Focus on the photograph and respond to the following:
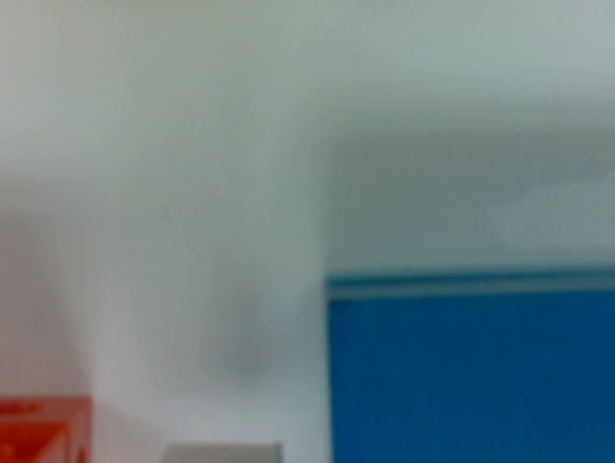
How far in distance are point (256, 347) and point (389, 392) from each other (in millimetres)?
34

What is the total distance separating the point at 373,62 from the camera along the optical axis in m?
0.165

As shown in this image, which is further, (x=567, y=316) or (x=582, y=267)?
(x=582, y=267)

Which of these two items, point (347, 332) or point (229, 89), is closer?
point (347, 332)

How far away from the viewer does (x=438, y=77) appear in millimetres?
166

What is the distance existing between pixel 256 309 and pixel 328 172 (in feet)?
0.072

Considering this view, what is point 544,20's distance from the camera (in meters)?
0.166

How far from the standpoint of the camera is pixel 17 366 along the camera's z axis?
167mm

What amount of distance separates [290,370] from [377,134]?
3.6cm

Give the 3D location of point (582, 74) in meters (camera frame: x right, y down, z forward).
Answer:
(0.040, -0.023, 0.166)

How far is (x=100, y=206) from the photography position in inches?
6.53

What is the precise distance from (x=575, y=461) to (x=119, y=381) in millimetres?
65

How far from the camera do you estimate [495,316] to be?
137mm

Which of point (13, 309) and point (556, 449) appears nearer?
point (556, 449)

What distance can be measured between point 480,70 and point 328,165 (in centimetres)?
2.6

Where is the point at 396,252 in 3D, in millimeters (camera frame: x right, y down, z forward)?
(13, 3, 166)

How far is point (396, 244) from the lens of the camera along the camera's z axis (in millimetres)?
166

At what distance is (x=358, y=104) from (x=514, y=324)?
44 mm

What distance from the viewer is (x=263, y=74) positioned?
16.5cm

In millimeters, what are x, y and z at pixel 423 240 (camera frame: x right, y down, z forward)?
(17, 1, 166)

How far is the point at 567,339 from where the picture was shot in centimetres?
13.7
